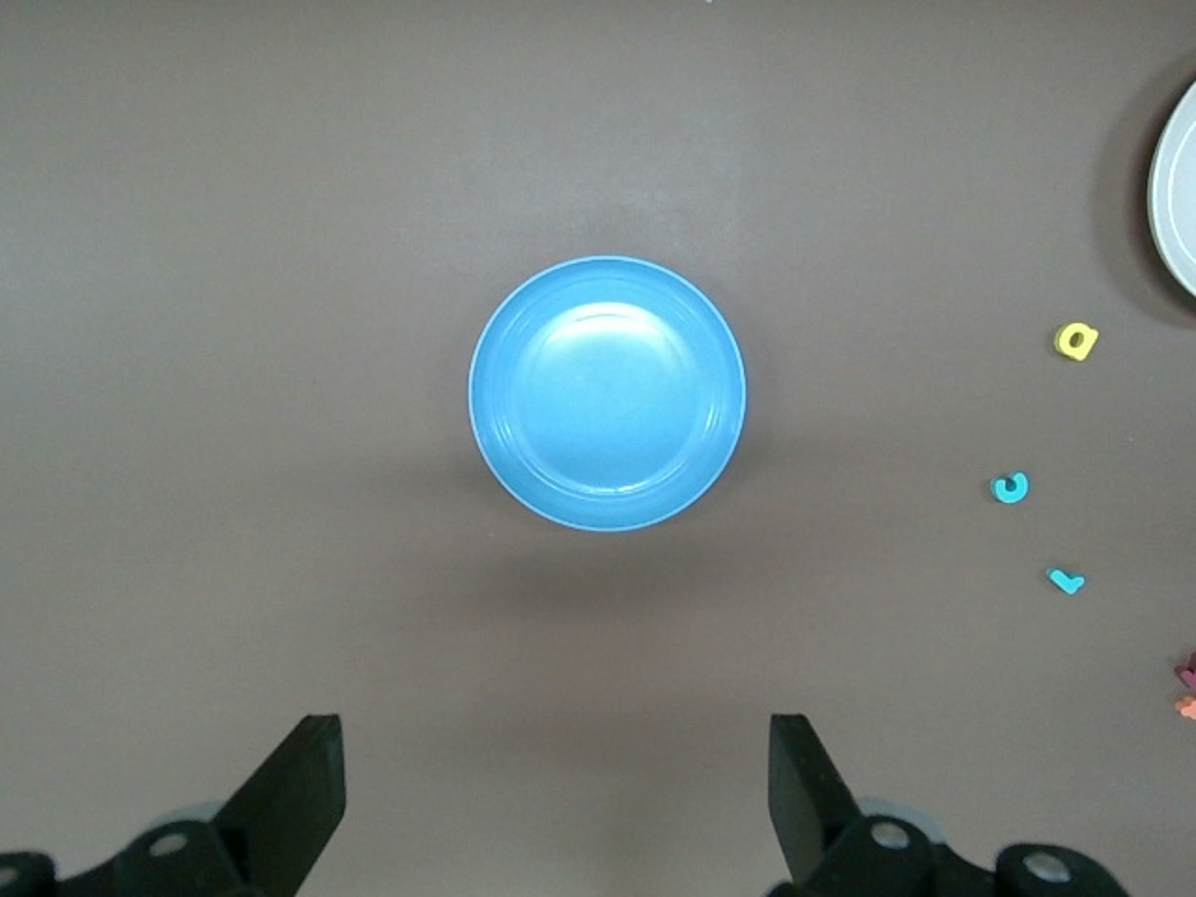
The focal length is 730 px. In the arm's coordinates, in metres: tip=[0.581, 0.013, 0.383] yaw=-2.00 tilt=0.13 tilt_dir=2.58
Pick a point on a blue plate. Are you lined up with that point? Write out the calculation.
Blue plate: pixel (608, 391)
Where the gripper would land: (598, 429)
Error right in the image ≈ 0.008 m
Error up in the image ≈ 0.028 m
Image right, in the arm's axes = (cos(yaw), sin(yaw)) = (cos(-2.00), sin(-2.00)) = (-0.416, -0.909)
Image up, in the arm's axes = (-sin(yaw), cos(yaw)) = (0.909, -0.416)
Move = error right × image right + error up × image up = 0.008 × (-0.416, -0.909) + 0.028 × (0.909, -0.416) = (0.022, -0.019) m
Goal = tip + move = (0.581, 0.013) + (0.022, -0.019) = (0.603, -0.006) m
Length of the move = √(0.022² + (-0.019)²) = 0.029 m
Lined up (within 0.02 m)? 0.029 ≥ 0.02, so no
